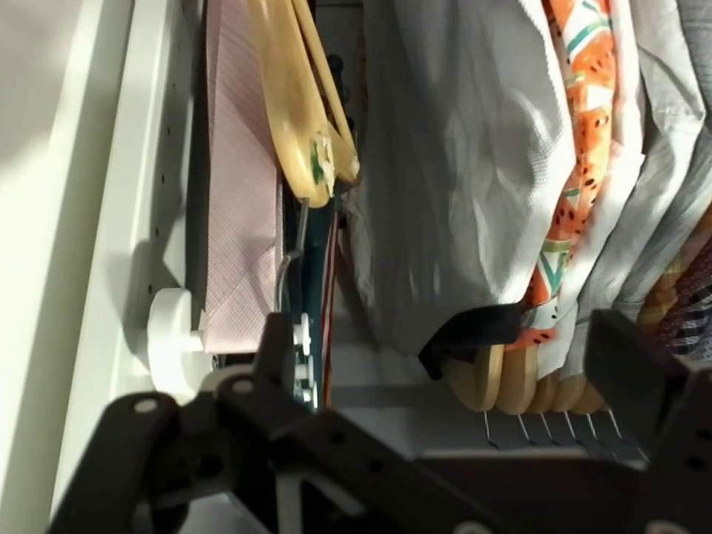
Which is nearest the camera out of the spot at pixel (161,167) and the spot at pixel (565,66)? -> the spot at pixel (161,167)
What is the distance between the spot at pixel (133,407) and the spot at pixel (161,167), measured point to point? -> around 20.5 cm
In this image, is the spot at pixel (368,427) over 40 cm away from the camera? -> yes
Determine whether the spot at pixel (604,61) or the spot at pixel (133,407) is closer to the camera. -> the spot at pixel (133,407)
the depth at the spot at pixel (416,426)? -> around 76.9 cm
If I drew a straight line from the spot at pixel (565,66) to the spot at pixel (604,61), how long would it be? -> around 2.9 cm
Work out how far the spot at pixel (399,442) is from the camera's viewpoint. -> around 76.1 cm
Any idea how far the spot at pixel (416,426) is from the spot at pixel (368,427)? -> around 6.8 cm
